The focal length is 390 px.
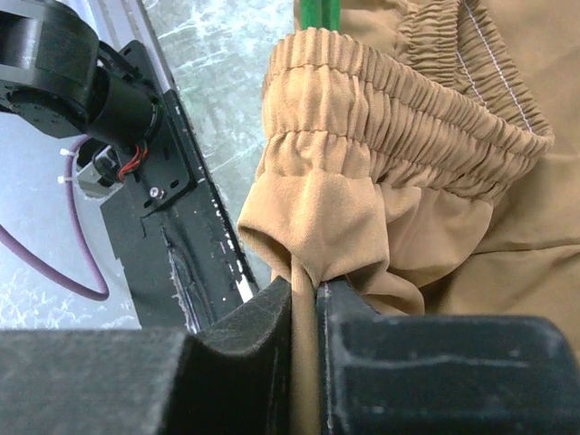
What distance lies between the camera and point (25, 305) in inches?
17.94

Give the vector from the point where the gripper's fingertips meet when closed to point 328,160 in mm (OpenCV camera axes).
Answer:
(2, -36, -27)

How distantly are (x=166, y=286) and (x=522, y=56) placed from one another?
347 mm

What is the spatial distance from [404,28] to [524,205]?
145 mm

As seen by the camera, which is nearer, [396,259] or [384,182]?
[384,182]

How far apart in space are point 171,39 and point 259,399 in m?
0.451

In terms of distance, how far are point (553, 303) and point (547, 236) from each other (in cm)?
4.2

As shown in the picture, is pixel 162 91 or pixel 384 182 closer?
pixel 384 182

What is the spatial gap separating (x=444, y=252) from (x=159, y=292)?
26.8cm

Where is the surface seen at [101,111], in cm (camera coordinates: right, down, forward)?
(-16.1, -9.1, 35.3)

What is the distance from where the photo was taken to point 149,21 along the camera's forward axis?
0.462 meters

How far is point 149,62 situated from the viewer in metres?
0.437

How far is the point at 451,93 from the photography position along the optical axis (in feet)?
0.522

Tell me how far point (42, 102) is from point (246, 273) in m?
0.197

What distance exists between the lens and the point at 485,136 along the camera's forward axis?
0.585 ft

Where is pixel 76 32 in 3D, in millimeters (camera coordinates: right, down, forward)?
(-159, -139, 309)

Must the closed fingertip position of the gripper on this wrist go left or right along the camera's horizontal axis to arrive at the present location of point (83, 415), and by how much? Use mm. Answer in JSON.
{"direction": "left", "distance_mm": 25}

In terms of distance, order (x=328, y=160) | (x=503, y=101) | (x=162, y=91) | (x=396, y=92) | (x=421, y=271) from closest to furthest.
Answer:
(x=328, y=160), (x=396, y=92), (x=421, y=271), (x=503, y=101), (x=162, y=91)

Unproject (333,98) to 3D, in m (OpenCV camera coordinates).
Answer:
(0.014, -0.037, 0.122)

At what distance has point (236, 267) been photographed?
0.344 meters

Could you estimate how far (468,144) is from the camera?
176 mm

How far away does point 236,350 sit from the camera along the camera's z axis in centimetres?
6.2

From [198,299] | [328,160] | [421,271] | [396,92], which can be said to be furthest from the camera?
[198,299]

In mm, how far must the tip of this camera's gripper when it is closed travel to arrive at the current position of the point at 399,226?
47

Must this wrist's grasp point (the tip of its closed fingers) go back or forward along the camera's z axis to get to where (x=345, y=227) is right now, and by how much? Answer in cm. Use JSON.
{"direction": "back", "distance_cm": 2.8}

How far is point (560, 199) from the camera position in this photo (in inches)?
8.72

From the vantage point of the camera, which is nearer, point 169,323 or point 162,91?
point 169,323
